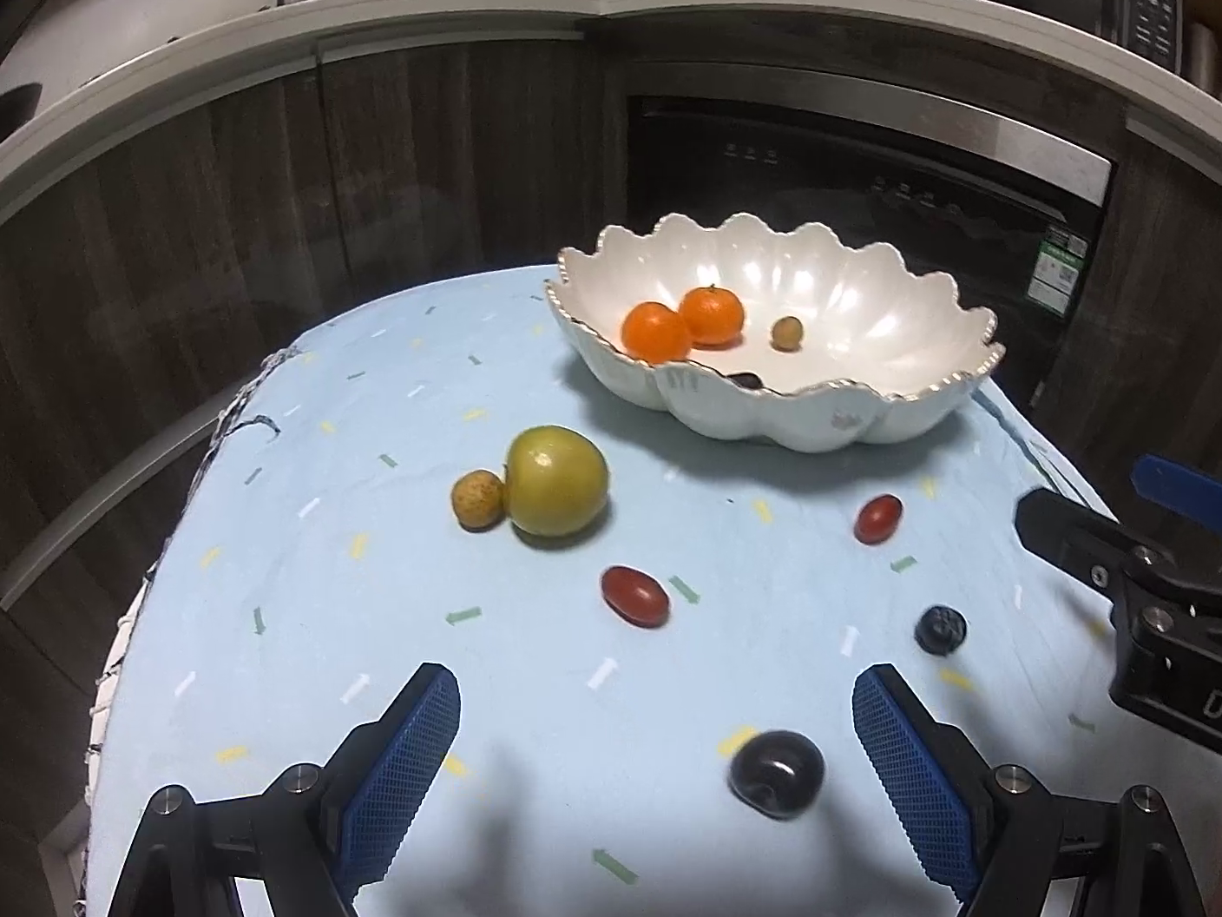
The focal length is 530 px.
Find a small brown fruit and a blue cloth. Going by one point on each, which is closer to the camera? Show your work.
Small brown fruit: pixel (478, 500), depth ≈ 22.6 cm
Blue cloth: pixel (358, 453), depth ≈ 27.1 cm
Depths: 22.6 < 27.1
Answer: small brown fruit
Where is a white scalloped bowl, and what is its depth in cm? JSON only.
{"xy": [887, 323], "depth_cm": 35.0}
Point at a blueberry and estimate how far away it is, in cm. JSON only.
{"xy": [939, 630], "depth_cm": 18.5}
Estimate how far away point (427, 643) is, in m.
0.192
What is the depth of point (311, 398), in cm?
31.1
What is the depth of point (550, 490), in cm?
20.7
